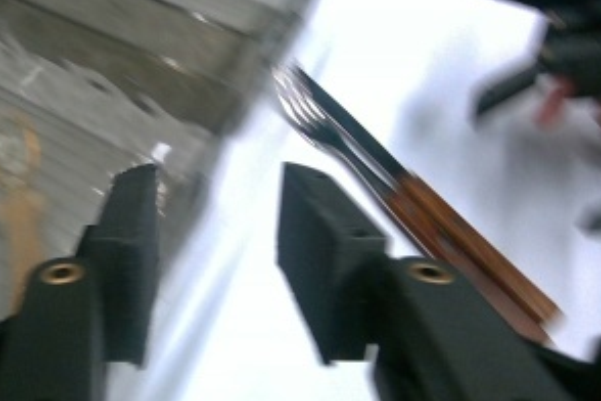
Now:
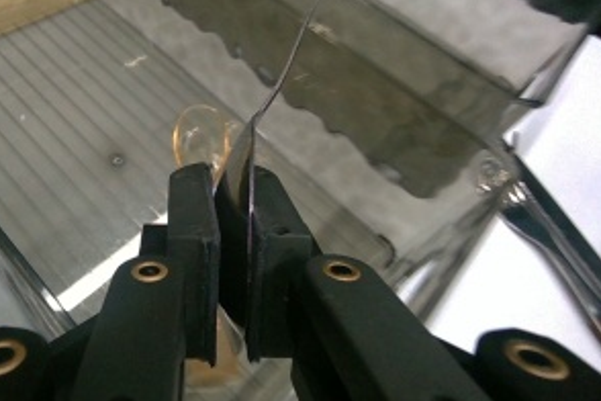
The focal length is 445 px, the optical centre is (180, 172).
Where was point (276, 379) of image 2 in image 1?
hidden
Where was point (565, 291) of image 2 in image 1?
[358, 181]
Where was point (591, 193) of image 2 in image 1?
[376, 92]
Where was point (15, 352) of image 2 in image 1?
on the gripper
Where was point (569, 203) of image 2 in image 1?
[358, 106]
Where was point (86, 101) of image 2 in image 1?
out of view
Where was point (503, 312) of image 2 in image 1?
hidden
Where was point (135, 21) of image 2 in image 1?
out of view
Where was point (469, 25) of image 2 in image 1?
out of view
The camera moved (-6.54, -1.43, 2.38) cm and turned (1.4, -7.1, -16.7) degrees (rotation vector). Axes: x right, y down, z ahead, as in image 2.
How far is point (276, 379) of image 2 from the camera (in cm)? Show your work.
Same point in image 1: hidden, so can't triangulate
Depth by eye ~ 17.5 cm
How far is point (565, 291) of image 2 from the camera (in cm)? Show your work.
Same point in image 1: (358, 181)
Lens distortion: small
With the camera's turn undone = (358, 181) rotated by (-1.4, 7.1, 16.7) degrees = (413, 255)
Parallax in x = 413 - 565 = -152 px
Pixels from centre = 413 - 180 = 233 px
Depth = (focal length * move right - pixels from centre * move ahead) / parallax = (445 * (-6.54) - 233 * 2.38) / (-152) = (-2910.3 - 554.54) / (-152) = -3464.84 / (-152) = 22.8 cm
